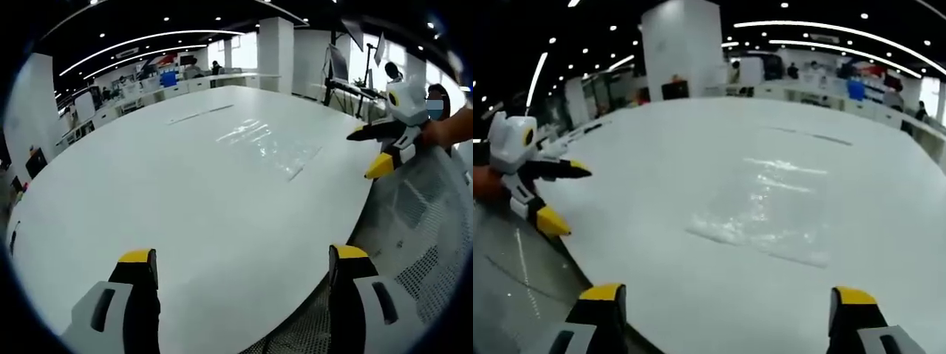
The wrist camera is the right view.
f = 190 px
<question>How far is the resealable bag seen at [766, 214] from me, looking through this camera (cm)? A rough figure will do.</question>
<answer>24</answer>
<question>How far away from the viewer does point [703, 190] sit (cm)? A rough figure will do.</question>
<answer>30</answer>
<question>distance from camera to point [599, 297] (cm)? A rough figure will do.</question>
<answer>7</answer>
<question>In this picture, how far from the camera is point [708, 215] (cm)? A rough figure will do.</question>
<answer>25</answer>
